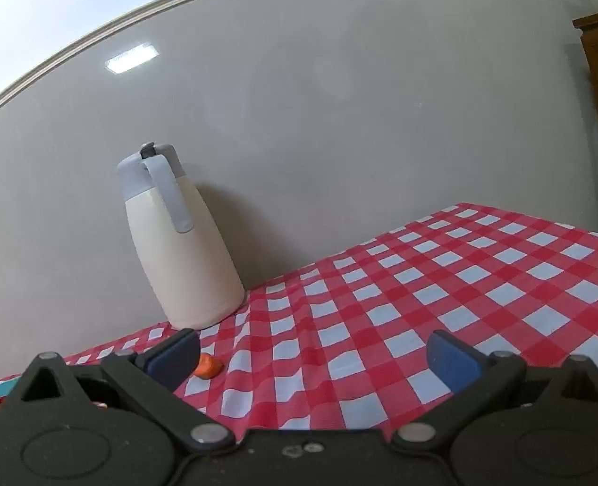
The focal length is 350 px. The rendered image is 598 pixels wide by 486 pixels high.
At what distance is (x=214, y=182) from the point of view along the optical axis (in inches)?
21.80

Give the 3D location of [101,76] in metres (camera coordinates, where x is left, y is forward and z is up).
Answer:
(0.346, 0.492, 0.289)

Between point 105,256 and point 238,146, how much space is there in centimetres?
30.1

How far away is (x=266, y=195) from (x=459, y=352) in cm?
49.2

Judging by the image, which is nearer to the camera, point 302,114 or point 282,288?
point 282,288

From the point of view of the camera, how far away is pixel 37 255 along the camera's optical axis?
533 millimetres

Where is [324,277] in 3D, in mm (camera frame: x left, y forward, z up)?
(-35, 488, -48)

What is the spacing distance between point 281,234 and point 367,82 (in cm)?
30.0

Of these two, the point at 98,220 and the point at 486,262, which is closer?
the point at 486,262

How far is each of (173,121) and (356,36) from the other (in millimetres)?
343

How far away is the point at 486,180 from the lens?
24.06 inches

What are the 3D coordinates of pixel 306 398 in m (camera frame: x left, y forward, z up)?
(-0.005, 0.256, -0.121)

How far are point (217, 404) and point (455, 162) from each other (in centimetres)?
56.3

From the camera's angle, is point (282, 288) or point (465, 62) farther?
point (465, 62)

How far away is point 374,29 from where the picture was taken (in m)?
0.533

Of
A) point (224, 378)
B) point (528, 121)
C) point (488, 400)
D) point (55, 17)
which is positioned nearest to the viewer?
point (488, 400)

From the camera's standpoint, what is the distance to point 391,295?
37.4 centimetres

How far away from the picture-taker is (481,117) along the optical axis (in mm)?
586

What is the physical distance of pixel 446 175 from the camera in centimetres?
59.8

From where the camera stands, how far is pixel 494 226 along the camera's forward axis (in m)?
0.428

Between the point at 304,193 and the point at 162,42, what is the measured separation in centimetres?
36.5

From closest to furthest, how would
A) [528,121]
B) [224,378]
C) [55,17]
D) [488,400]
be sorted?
1. [488,400]
2. [224,378]
3. [55,17]
4. [528,121]

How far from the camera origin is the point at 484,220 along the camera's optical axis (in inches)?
18.25
